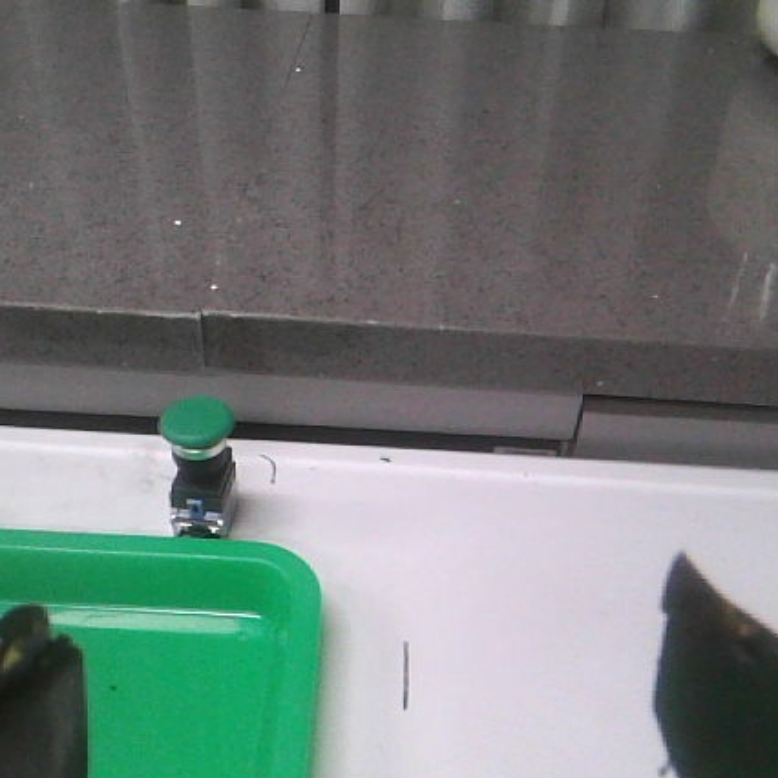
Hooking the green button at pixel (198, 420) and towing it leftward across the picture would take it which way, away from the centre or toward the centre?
away from the centre
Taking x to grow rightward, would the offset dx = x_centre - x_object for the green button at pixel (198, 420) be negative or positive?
positive
